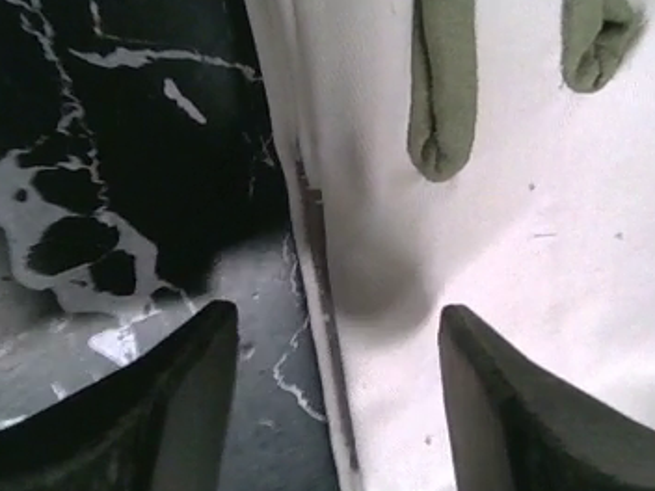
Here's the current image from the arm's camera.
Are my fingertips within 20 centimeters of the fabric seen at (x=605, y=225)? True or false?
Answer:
true
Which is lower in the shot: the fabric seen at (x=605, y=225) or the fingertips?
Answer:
the fingertips
